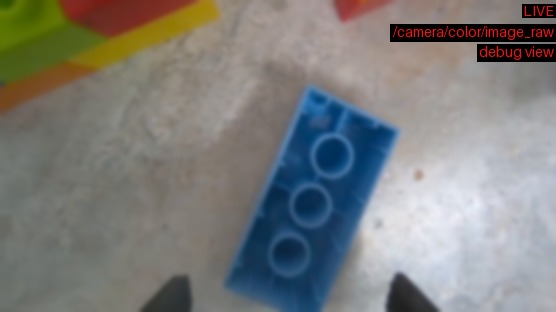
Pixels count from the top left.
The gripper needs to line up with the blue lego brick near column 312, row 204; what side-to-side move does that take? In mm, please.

7 to the right

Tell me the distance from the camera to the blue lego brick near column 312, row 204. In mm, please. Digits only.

93

